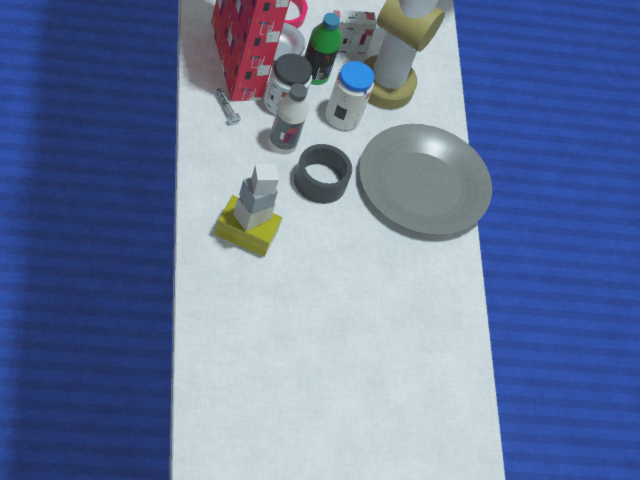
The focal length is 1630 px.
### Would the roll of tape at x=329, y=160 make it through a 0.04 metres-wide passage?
Nope.

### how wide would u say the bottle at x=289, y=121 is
Approx. 0.05 metres.

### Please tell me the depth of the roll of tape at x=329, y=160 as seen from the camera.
Approx. 2.87 metres.

